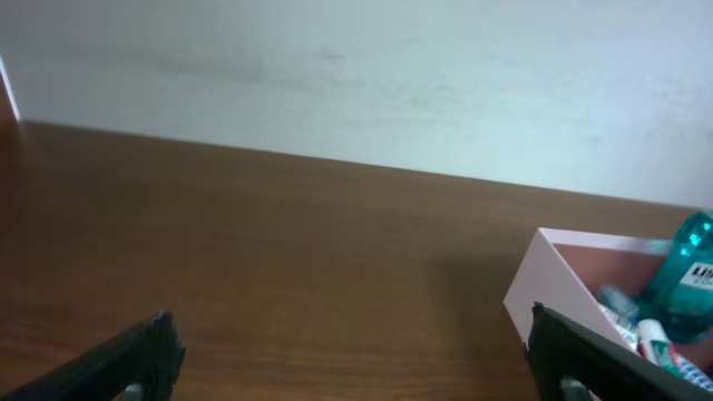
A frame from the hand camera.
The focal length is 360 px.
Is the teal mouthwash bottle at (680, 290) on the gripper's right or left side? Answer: Right
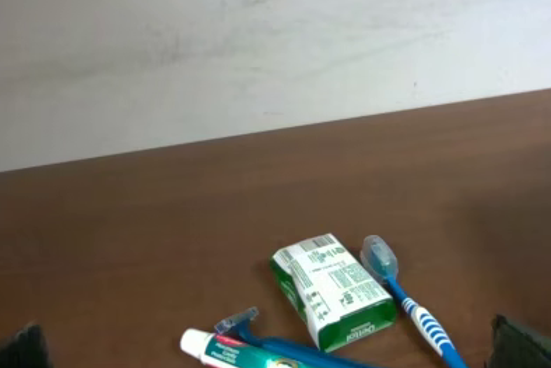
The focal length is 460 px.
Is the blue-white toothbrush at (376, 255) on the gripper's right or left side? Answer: Right
